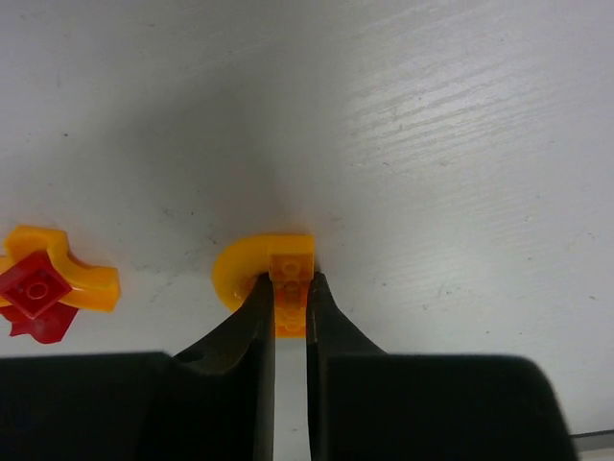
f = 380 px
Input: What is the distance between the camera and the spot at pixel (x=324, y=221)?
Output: That's 5.3 inches.
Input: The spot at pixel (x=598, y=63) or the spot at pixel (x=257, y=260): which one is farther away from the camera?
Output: The spot at pixel (x=257, y=260) sits farther back.
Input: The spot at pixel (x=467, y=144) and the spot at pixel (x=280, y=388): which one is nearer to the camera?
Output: The spot at pixel (x=467, y=144), it seems.
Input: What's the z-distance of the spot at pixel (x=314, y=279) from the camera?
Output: It's 5.3 inches away.
